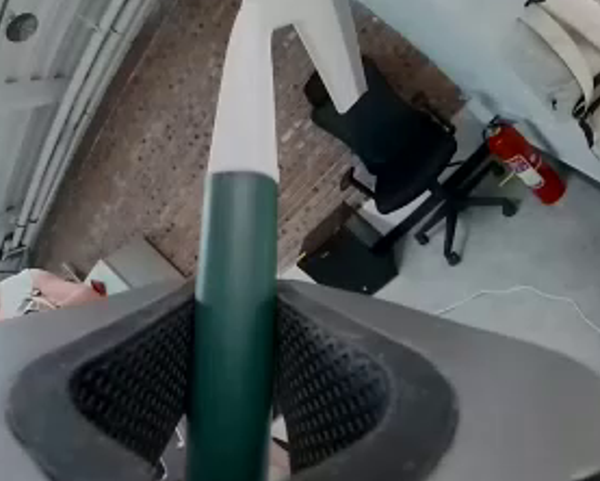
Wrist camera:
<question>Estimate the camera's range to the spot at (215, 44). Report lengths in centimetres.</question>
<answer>196.3 centimetres.</answer>
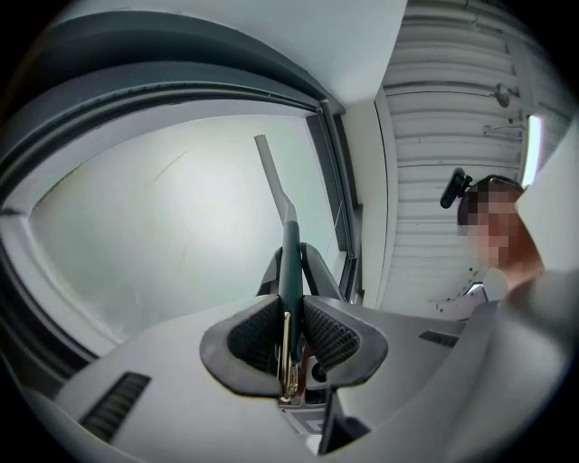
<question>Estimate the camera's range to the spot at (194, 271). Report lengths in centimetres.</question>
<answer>18.2 centimetres.</answer>
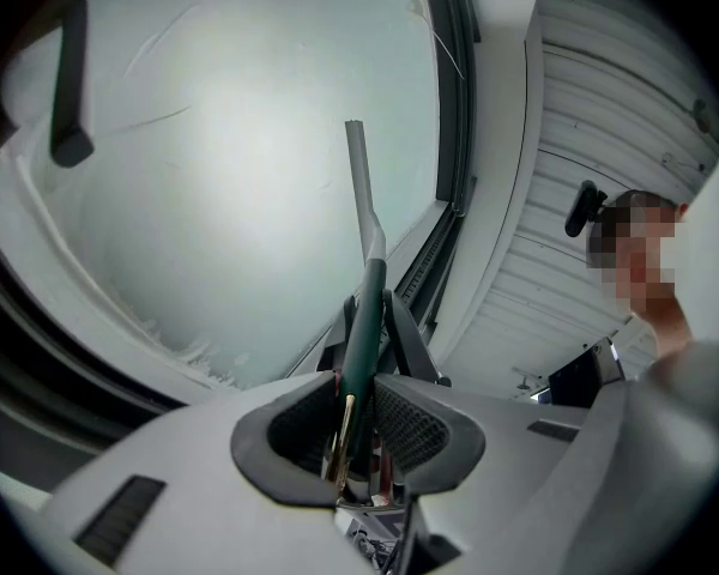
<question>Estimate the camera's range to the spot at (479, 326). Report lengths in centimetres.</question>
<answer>209.1 centimetres.</answer>
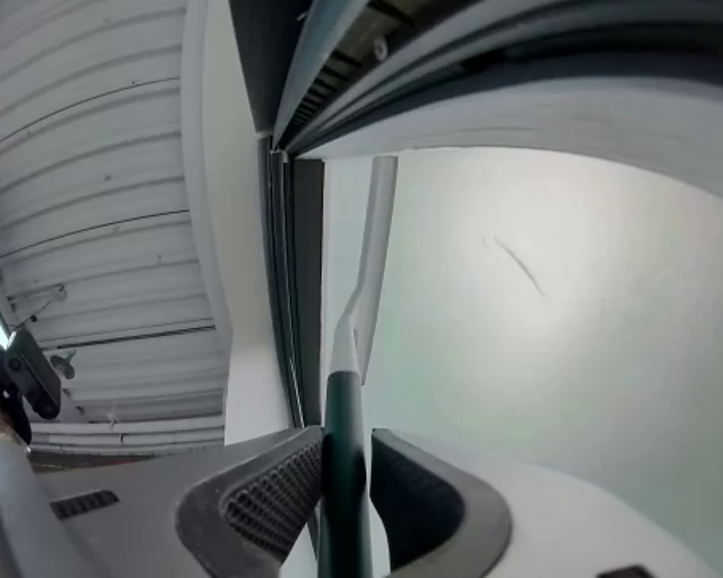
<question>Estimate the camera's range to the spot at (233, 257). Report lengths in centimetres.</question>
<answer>111.6 centimetres.</answer>
